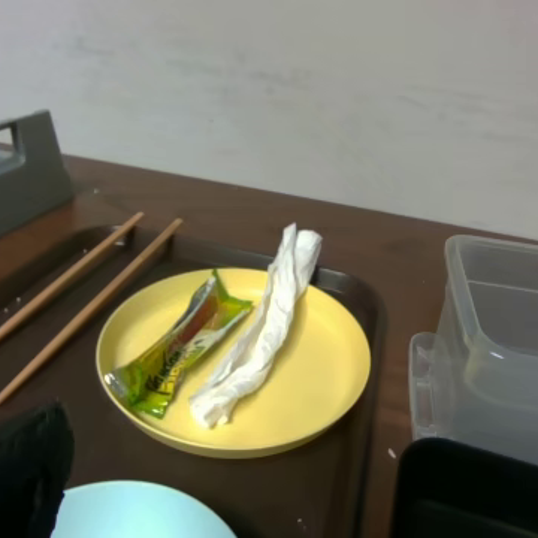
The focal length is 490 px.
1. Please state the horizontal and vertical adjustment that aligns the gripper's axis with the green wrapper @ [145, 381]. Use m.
Left 0.100 metres; down 0.118 metres.
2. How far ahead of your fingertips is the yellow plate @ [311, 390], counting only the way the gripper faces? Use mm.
Approx. 190 millimetres.
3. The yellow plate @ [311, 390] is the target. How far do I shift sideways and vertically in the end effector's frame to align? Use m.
Right 0.003 metres; down 0.140 metres.
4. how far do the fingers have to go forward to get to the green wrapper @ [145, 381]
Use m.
Approx. 0.170 metres.
